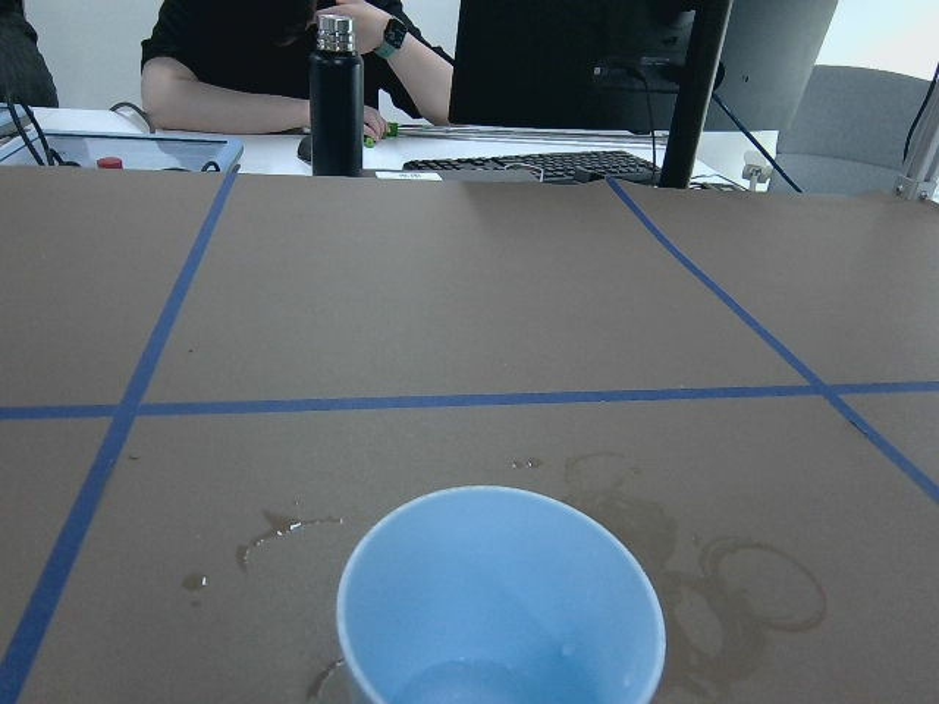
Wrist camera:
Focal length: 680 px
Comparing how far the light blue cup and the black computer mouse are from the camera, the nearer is the light blue cup.
